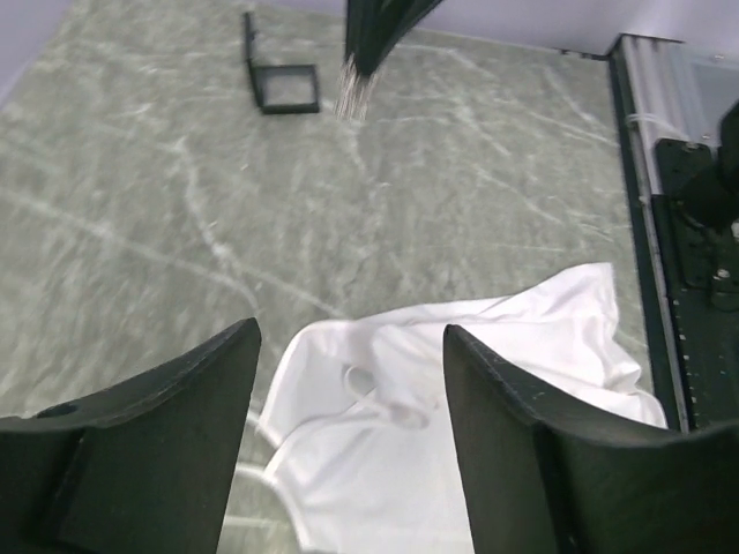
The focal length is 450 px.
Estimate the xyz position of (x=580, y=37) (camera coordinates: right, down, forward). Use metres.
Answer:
(0.305, -0.348, 0.642)

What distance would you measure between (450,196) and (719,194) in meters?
0.275

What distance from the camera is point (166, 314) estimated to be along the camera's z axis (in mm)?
413

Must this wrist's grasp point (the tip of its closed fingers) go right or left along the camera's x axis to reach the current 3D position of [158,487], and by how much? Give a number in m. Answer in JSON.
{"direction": "left", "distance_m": 0.032}

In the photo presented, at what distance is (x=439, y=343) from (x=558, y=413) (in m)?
0.320

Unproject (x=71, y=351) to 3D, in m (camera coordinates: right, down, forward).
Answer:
(-0.260, 0.063, 0.392)

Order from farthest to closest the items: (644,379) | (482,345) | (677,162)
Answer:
1. (677,162)
2. (644,379)
3. (482,345)

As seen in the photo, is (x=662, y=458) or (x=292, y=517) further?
(x=292, y=517)

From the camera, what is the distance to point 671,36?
2.076 feet

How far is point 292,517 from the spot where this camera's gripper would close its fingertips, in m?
0.256

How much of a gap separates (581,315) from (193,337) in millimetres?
365

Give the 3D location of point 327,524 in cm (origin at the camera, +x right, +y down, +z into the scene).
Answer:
(-3.1, 19.0, 34.8)

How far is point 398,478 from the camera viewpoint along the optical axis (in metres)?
0.370

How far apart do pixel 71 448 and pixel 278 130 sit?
495 millimetres

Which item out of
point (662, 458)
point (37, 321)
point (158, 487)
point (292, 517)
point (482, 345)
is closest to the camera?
point (662, 458)

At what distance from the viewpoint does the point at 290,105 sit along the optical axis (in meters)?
0.515

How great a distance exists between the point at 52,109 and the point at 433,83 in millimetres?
440

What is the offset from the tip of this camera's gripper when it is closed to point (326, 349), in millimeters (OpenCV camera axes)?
(-32, 45, 259)

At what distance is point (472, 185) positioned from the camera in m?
0.504

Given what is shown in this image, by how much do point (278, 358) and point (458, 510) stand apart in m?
0.198

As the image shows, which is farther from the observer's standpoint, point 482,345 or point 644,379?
point 644,379

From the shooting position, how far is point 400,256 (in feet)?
1.507

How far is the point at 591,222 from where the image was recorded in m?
0.500

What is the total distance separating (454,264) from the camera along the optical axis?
46.1 centimetres

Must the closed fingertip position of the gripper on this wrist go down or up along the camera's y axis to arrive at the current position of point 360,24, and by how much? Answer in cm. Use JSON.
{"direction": "up", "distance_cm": 15.4}

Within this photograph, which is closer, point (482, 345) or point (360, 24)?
point (482, 345)

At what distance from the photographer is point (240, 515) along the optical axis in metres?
0.353
